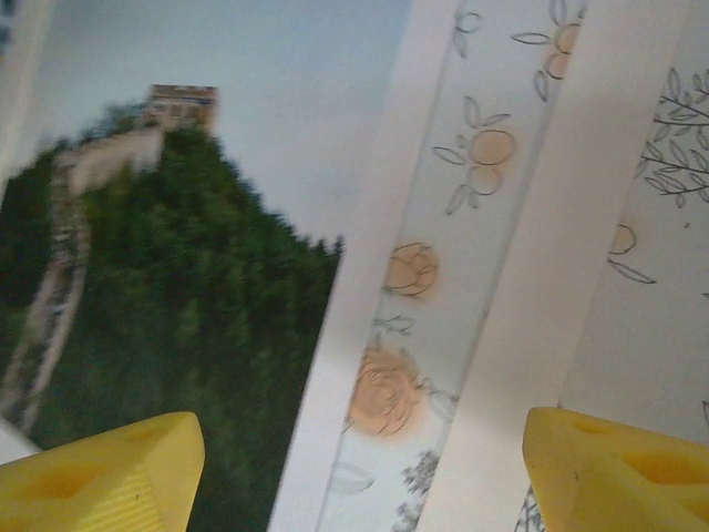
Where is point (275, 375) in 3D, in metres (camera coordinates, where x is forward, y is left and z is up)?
(0.150, 0.029, -0.038)

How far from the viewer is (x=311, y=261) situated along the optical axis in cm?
14.8

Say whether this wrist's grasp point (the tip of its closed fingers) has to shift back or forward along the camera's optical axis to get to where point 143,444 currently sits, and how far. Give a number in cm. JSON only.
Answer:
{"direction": "back", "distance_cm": 1.9}

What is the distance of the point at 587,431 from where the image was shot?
0.256ft

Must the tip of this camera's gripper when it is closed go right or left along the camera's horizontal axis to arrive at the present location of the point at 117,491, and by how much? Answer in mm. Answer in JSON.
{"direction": "left", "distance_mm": 37}

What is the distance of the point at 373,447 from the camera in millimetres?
135

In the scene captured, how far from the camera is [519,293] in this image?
0.122 meters

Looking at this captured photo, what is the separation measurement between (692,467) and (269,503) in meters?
0.125

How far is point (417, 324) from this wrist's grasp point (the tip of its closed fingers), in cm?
4.7

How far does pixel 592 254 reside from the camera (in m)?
0.116

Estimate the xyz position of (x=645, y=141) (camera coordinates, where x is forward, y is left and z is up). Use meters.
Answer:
(0.113, -0.076, 0.033)

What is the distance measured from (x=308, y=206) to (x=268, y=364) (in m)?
0.057

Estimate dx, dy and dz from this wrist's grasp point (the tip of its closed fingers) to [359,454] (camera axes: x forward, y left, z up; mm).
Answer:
(43, 1, -24)

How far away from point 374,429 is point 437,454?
20mm

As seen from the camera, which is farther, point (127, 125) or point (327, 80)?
point (127, 125)

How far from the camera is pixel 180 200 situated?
0.175 meters

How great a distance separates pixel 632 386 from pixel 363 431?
77mm

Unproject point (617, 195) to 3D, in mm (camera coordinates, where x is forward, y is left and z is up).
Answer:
(114, -69, 19)

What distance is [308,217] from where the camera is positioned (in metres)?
0.150

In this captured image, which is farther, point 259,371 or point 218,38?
point 218,38

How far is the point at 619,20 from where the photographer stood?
11.8 cm

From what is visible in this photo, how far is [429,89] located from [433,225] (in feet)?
0.145

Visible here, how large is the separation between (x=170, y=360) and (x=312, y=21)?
14.0 cm

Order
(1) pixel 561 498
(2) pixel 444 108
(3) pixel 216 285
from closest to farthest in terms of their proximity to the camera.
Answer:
(1) pixel 561 498 < (2) pixel 444 108 < (3) pixel 216 285

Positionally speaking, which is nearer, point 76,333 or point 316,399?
point 316,399

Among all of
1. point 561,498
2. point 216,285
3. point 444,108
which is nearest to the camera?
point 561,498

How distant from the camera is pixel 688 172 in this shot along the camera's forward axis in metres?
0.108
